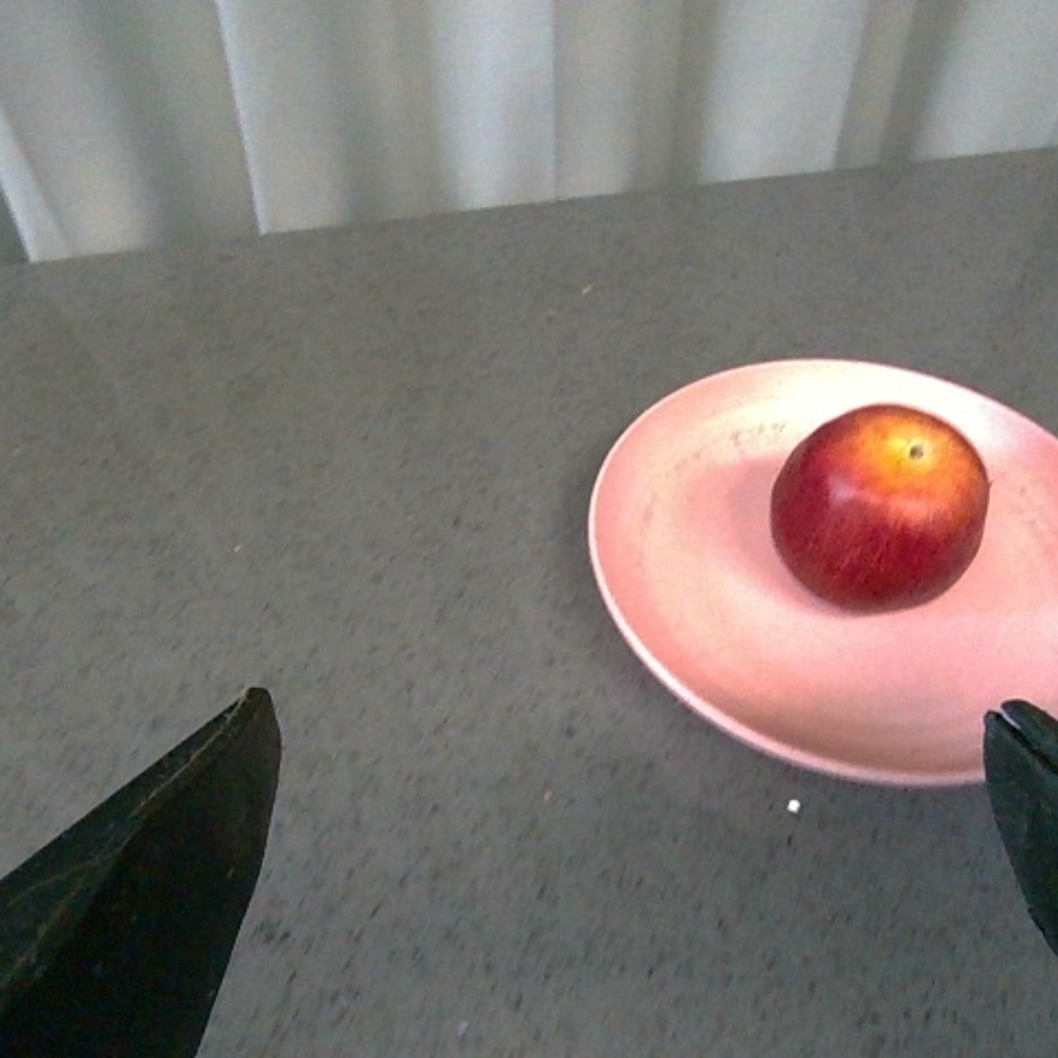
Operator: Before I do anything, I need to know how wide the apple is.
Robot: about 77 mm
Operator: How far away from the viewer does the apple sit?
Robot: about 316 mm
